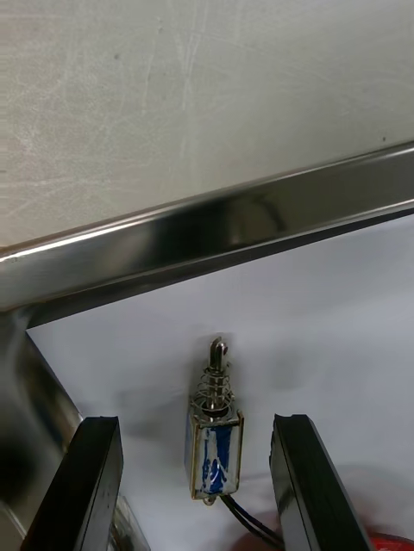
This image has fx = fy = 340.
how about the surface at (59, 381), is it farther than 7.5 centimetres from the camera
Yes

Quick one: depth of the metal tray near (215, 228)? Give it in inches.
Looks like 2.6 inches.

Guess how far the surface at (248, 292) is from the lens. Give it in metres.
Close to 0.100 metres.

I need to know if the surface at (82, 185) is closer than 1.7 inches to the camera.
No

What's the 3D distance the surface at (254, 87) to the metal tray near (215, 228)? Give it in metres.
0.044 metres

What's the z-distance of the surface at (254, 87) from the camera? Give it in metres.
I'd say 0.086 metres.

